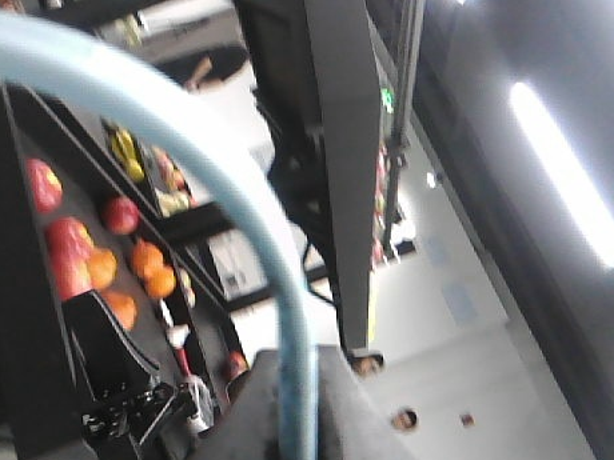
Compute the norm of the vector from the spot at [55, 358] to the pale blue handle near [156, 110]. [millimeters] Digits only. 1063
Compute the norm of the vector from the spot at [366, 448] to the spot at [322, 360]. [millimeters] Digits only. 35
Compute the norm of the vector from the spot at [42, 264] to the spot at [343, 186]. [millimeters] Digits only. 628
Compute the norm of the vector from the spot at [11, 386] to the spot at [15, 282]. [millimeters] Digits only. 166
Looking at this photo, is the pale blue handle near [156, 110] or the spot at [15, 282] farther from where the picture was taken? spot at [15, 282]
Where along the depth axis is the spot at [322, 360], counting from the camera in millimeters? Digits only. 117
